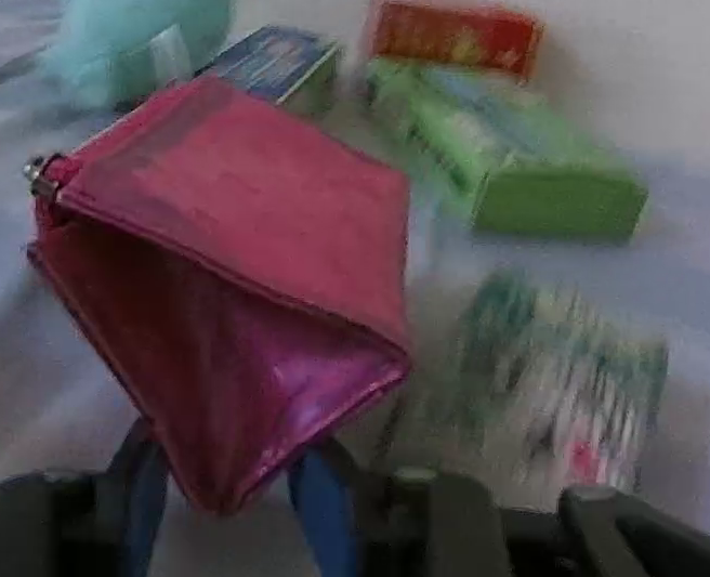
(1) For the log: distance between the point at [352, 520] and the point at [589, 39]?
(1) 23 cm
(2) 36 cm
Solution: 2
(2) How far from the point at [446, 234] is the point at [375, 513]?
(1) 48 cm
(2) 33 cm
(3) 22 cm
Solution: 3
(3) how far away is the point at [67, 462] from the point at [11, 428]
Use centimetres. A rough figure will do.
Solution: 2 cm.
(4) Compared with the point at [589, 39], is the point at [352, 520] closer to the camera?
(1) Yes
(2) No
Solution: 1
(5) Assess if the point at [375, 513] is at a larger distance from the camera than the point at [446, 234].
(1) No
(2) Yes
Solution: 1
(6) How far into the scene is the point at [11, 428], counting from the camera?
(1) 19 cm
(2) 40 cm
(3) 85 cm
Solution: 1
(7) How far does the camera sit from the point at [67, 462]?
(1) 12 cm
(2) 8 cm
(3) 19 cm
Solution: 3
